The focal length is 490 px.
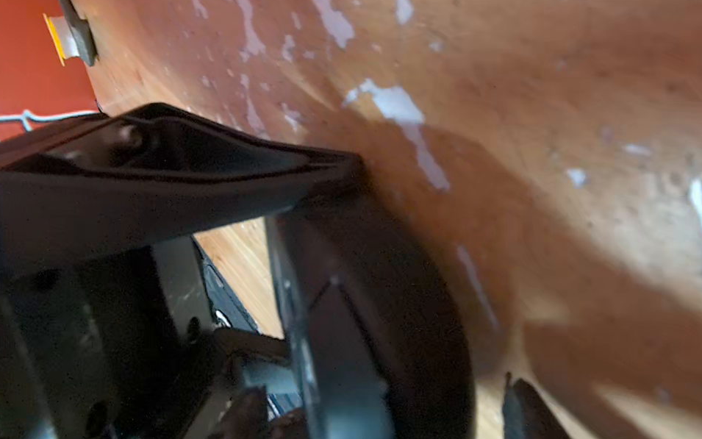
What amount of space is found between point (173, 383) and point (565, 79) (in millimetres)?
157

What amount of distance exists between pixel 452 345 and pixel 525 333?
0.02 meters

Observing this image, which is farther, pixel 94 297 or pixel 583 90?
pixel 94 297

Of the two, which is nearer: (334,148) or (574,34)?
(574,34)

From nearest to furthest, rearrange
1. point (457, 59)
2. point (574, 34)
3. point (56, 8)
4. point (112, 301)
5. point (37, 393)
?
1. point (574, 34)
2. point (457, 59)
3. point (37, 393)
4. point (112, 301)
5. point (56, 8)

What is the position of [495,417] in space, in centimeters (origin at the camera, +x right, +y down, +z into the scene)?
(3.6, 4.3, 12.6)

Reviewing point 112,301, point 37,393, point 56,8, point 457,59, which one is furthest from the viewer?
point 56,8

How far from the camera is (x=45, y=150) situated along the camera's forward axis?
12.8 centimetres

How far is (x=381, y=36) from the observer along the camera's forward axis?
102mm

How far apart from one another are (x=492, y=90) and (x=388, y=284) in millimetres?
40

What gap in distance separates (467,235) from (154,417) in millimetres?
117

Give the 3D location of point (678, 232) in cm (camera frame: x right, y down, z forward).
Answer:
(4.5, 0.2, 6.5)

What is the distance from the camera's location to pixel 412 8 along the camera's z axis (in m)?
0.09

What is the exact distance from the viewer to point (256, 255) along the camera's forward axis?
0.26 metres

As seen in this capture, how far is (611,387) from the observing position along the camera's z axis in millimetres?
89

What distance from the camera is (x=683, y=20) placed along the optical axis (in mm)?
53

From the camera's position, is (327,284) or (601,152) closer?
(601,152)

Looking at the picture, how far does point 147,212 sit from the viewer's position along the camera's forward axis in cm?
11.7

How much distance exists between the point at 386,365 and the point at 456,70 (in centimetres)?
5.1

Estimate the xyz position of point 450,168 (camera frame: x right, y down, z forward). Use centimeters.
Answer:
(2.1, -1.0, 10.1)

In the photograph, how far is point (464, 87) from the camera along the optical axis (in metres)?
0.09

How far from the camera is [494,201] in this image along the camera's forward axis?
94 millimetres

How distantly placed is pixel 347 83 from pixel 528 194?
5.6 centimetres
